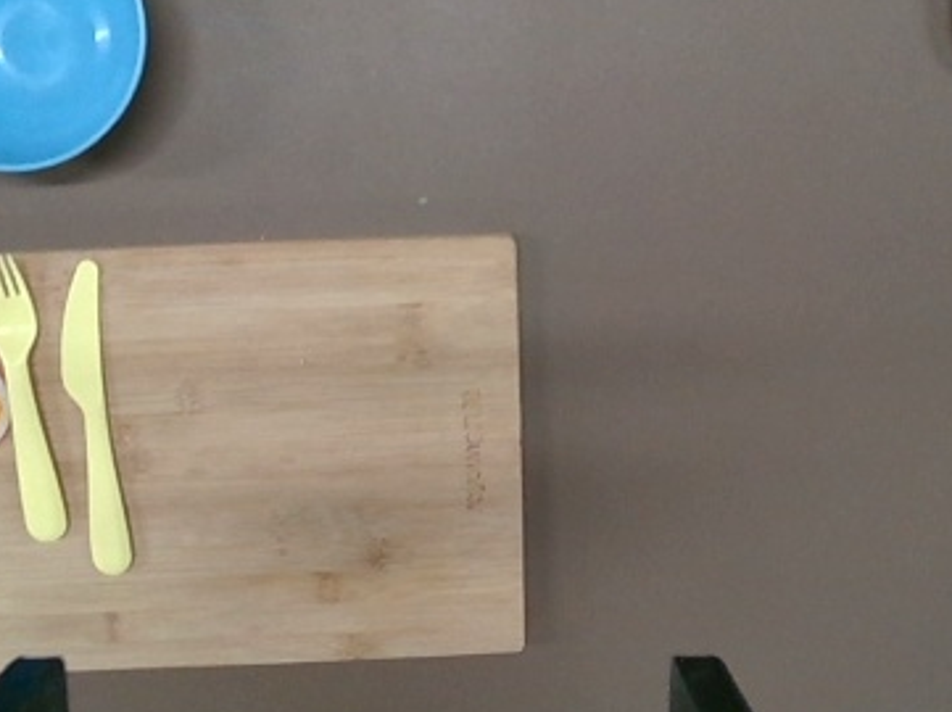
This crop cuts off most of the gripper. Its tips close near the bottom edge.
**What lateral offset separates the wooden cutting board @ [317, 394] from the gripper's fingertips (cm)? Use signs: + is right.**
-5.4

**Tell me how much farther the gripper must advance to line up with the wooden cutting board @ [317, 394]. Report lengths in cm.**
39.1

